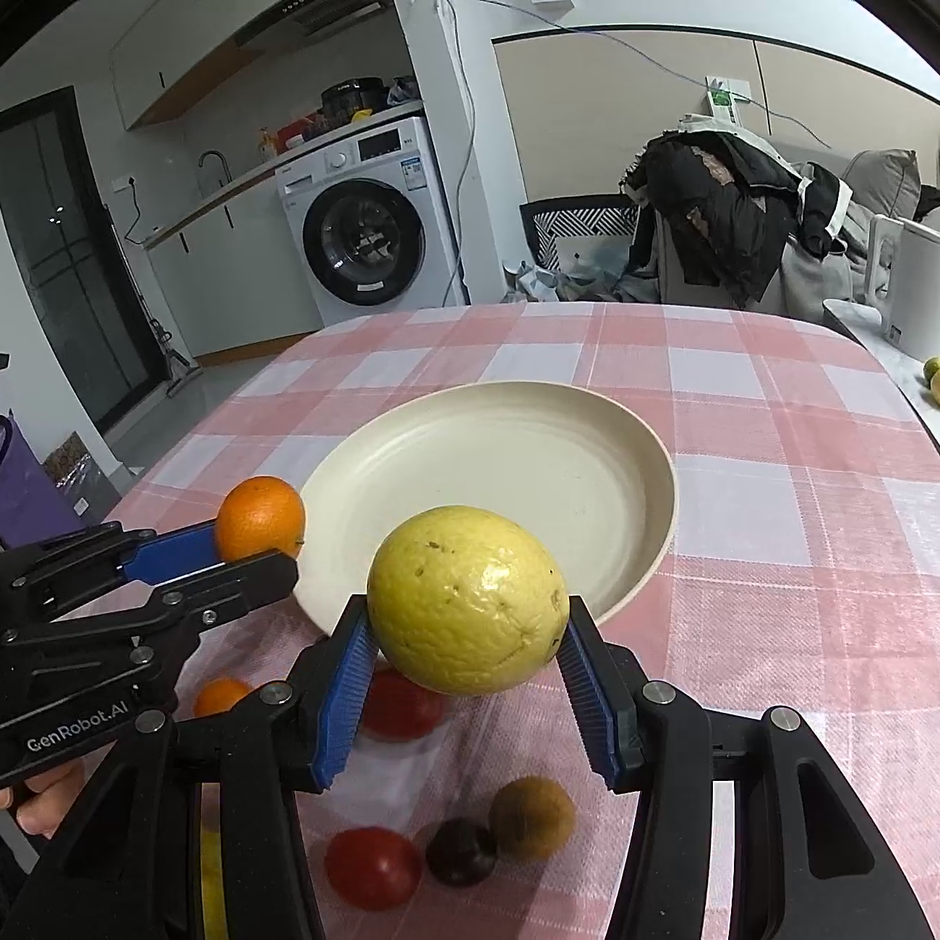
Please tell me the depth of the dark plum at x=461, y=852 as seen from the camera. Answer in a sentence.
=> I'd estimate 0.103 m.
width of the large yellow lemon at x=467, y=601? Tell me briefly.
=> Roughly 0.048 m.
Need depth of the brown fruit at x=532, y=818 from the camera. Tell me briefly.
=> About 0.105 m.
